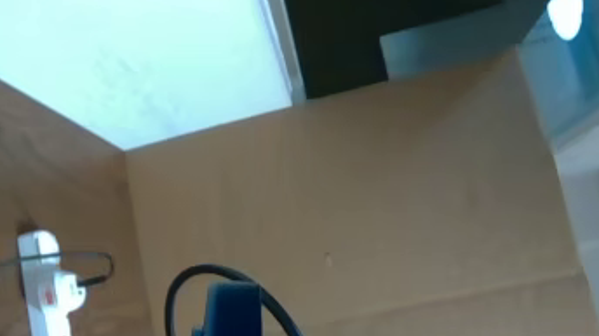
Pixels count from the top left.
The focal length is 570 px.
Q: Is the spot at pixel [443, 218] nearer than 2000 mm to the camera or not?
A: yep
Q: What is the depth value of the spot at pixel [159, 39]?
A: 72 cm
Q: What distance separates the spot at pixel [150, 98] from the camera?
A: 89 cm
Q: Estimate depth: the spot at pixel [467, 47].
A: 107 cm
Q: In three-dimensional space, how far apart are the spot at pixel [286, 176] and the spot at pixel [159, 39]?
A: 41 cm
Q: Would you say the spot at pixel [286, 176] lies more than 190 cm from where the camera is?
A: nope
